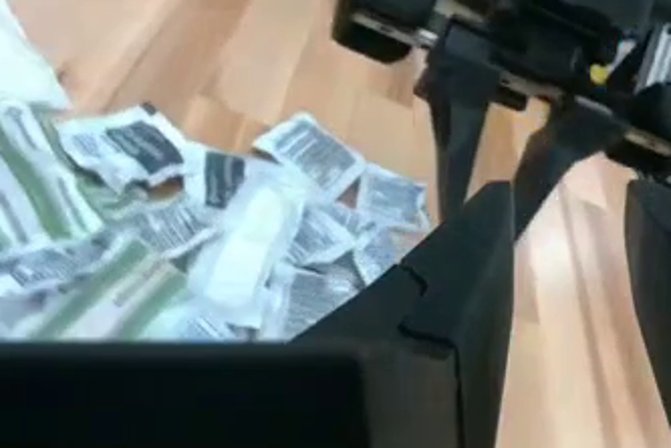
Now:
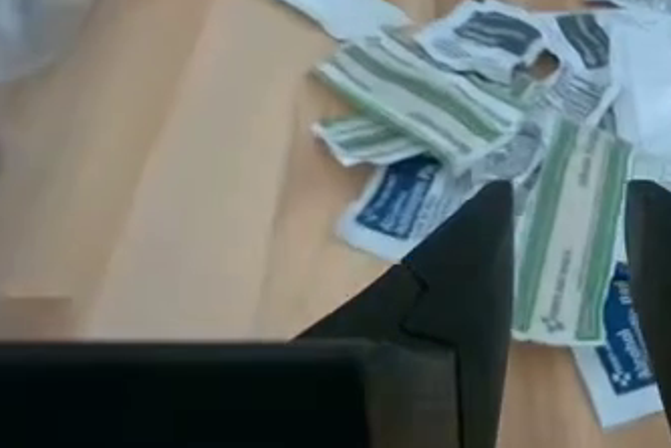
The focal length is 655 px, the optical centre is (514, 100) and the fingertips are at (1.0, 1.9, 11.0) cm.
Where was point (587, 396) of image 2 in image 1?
out of view
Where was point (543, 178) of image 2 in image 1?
[84, 287]
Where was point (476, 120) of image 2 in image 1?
[54, 216]
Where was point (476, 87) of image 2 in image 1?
[76, 188]
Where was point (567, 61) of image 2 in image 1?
[188, 193]
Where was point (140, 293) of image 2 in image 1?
out of view
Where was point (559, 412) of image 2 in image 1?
out of view
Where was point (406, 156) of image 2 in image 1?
out of view
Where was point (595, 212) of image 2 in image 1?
[113, 331]
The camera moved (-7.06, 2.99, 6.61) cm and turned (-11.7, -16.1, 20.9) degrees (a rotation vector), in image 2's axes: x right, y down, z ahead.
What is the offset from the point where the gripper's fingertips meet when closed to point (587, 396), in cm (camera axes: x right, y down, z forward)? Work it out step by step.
In image 1: out of view, so can't triangulate
Depth by eye ≈ 17.7 cm
Right of the camera = (x − centre x) × depth / focal length = (587 − 514) × 17.7 / 655 = 2.0 cm
Down from the camera = (y − centre y) × depth / focal length = (396 − 100) × 17.7 / 655 = 8.0 cm
From the fingertips = (right, down, depth) − fingertips = (2.0, 8.0, 17.7) − (1.0, 1.9, 11.0) = (1.0, 6.1, 6.7) cm
Between the fingers? no
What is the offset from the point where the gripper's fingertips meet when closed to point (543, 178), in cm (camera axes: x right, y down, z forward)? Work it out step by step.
In image 1: (84, 287)
Lens distortion: small
Corrected for the turn = (84, 287) rotated by (11.7, 16.1, -20.9) degrees = (377, 225)
Shift in x = 377 − 543 = -166 px
Pixels from centre = 377 − 514 = -137 px
Depth = (focal length × move right − pixels from centre × move ahead) / shift = (655 × (-7.06) − (-137) × 6.61) / (-166) = (-4624.3 − (-905.57)) / (-166) = -3718.73 / (-166) = 22.4 cm
Right of the camera = (x − centre x) × depth / focal length = (543 − 514) × 22.4 / 655 = 1.0 cm
Down from the camera = (y − centre y) × depth / focal length = (178 − 100) × 22.4 / 655 = 2.7 cm
From the fingertips = (right, down, depth) − fingertips = (1.0, 2.7, 22.4) − (1.0, 1.9, 11.0) = (0.0, 0.8, 11.4) cm
Between the fingers? no
